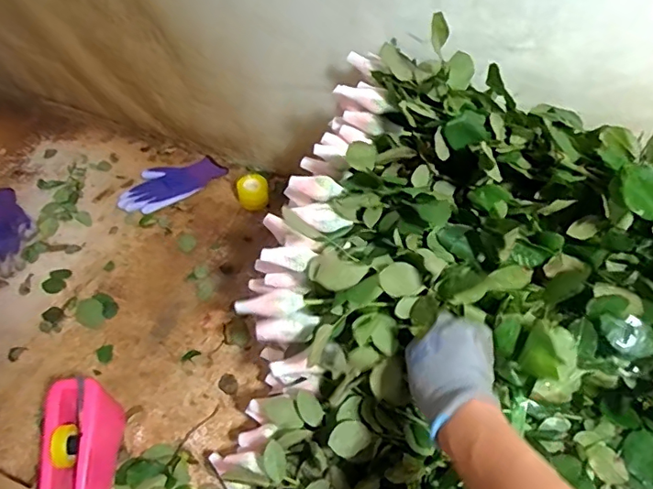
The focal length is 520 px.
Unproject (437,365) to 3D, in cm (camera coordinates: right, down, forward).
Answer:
(10.6, 11.6, 49.5)

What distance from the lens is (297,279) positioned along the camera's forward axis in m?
0.649

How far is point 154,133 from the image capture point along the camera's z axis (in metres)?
1.122

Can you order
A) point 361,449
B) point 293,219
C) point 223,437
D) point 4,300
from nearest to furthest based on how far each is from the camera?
point 361,449
point 293,219
point 223,437
point 4,300

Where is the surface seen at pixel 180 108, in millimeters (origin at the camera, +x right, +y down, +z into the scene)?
(-302, -281, 1060)

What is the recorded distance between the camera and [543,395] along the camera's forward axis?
57.9 cm

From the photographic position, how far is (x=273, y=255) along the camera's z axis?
608mm

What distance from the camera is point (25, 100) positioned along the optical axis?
3.503 ft

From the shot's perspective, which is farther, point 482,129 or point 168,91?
point 168,91

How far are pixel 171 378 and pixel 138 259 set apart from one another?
0.254 metres

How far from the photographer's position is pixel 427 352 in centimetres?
51.7

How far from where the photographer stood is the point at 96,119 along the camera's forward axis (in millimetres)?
1169

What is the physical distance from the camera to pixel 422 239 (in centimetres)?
63.7

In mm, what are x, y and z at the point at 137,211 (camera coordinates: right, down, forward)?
(-370, -65, 1000)

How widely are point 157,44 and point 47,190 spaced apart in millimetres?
360

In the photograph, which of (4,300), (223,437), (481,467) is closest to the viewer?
(481,467)

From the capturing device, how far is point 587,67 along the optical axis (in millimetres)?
712

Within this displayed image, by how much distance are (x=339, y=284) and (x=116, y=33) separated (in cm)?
79.7

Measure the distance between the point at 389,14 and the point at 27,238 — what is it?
73.3 cm

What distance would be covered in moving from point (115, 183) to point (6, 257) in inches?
10.20

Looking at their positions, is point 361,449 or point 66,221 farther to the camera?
point 66,221

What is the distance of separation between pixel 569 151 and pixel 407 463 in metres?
0.426

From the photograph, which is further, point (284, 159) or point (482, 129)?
point (284, 159)
